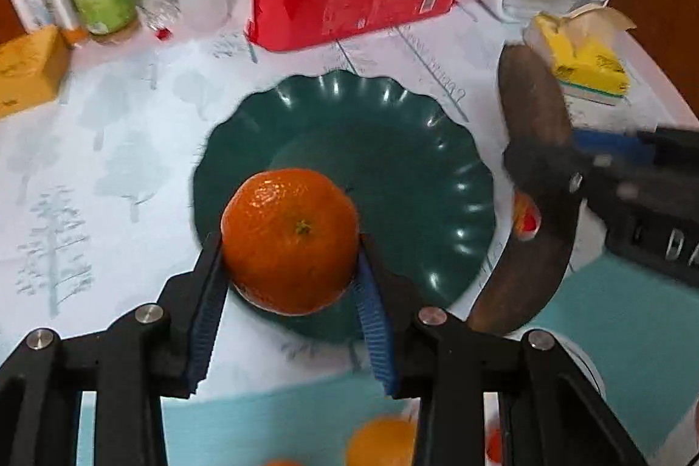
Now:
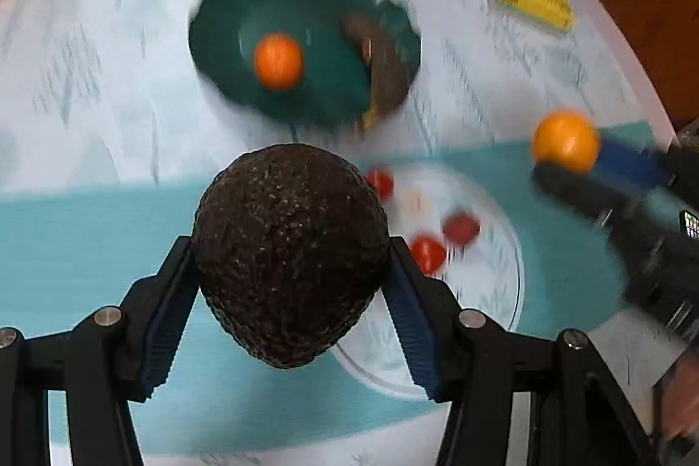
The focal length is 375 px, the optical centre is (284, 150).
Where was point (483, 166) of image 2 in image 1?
[565, 306]
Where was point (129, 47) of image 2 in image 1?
[118, 211]
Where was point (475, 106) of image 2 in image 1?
hidden
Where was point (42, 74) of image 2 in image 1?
[21, 243]
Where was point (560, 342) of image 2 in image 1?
on the gripper
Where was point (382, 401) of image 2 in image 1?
out of view
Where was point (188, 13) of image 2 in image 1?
[185, 157]
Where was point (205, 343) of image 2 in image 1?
out of view
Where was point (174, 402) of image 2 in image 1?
out of view
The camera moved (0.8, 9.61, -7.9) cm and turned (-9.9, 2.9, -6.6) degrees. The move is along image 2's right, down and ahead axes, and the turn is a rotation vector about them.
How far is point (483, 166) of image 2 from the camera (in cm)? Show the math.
Match in image 1: (565, 306)
Lens distortion: too large to triangulate
Estimated depth: about 33.8 cm
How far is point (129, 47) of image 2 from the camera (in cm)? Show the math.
Match in image 1: (118, 211)
Lens distortion: too large to triangulate
Estimated depth: about 37.6 cm
